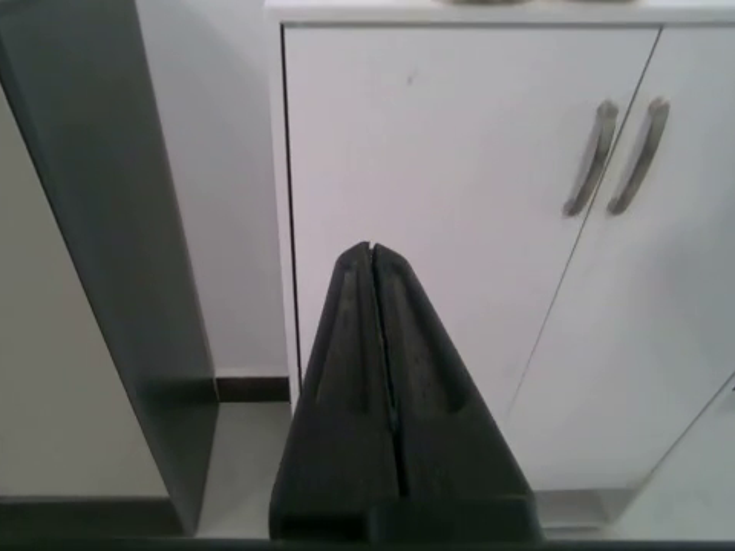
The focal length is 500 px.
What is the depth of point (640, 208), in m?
0.35
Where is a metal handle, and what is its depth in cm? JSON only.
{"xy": [619, 204], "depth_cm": 34.2}
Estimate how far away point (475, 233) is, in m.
0.36
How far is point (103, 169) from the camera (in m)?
0.40
